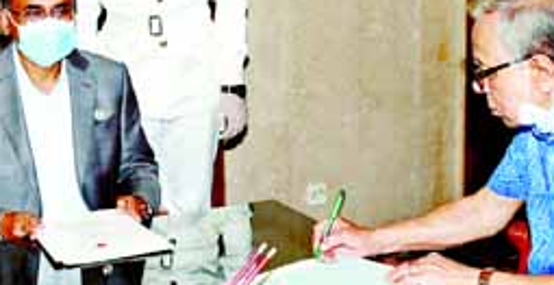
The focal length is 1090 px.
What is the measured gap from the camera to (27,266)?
215 centimetres

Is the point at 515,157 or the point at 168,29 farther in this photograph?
the point at 168,29

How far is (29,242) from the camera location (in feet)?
7.51

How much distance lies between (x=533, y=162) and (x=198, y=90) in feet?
5.59

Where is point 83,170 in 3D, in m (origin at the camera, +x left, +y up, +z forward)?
(0.49, -0.07, 2.73)

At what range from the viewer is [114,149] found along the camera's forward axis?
2794mm

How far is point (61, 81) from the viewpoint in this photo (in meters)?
2.73

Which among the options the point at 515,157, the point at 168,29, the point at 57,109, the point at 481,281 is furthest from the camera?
the point at 168,29

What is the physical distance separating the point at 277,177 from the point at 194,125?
2.82ft

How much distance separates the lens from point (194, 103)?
3.75 meters

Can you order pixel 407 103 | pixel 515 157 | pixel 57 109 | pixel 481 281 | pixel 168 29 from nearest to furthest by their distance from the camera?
1. pixel 481 281
2. pixel 515 157
3. pixel 57 109
4. pixel 168 29
5. pixel 407 103

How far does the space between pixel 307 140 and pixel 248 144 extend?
0.94 ft

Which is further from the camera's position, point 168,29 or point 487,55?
point 168,29

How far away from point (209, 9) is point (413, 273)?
79.5 inches

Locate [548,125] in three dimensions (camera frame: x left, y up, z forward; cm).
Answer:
(-50, 3, 209)

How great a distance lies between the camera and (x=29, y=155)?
265 cm

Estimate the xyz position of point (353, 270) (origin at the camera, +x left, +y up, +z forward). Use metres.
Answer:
(-0.14, -0.24, 2.07)

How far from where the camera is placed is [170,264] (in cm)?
216

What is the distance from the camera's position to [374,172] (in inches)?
190

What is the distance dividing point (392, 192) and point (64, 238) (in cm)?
279

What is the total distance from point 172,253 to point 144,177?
0.59 metres

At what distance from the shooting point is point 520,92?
6.73 feet

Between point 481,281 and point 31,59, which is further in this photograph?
point 31,59
